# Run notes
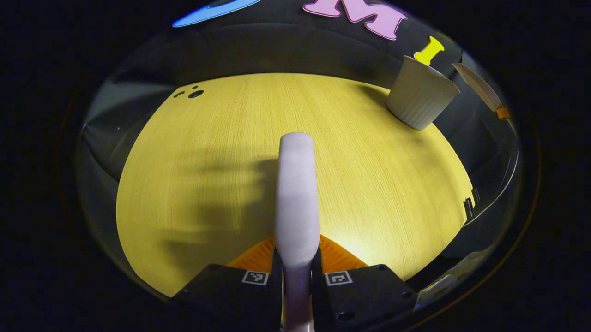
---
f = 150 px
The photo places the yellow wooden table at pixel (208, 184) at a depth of 19.5 centimeters.
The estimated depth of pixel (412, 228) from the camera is 18.1 centimeters.
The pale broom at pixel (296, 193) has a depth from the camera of 11.6 centimeters.
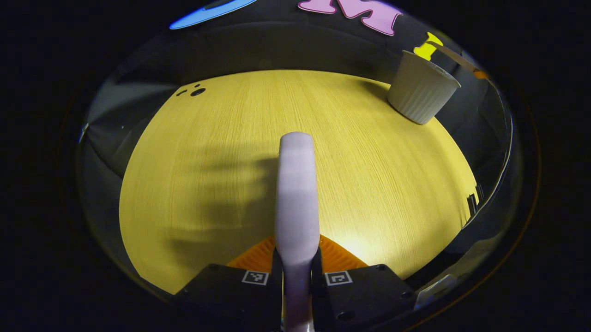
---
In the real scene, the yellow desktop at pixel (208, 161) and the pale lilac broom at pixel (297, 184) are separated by 17.6 centimeters, point to point.
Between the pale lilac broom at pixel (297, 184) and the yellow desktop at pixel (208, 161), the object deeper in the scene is the yellow desktop.
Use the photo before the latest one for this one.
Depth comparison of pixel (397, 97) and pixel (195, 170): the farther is pixel (397, 97).
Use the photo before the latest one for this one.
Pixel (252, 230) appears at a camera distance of 16.7 centimeters.
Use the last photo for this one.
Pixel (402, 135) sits 28.3 centimeters from the camera.
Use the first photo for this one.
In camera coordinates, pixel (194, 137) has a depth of 24.3 centimeters.
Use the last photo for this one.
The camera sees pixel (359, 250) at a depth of 15.7 centimeters.
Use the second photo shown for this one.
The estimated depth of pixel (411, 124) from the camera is 32.0 centimeters.
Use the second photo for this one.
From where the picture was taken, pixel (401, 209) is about 18.7 centimeters away.
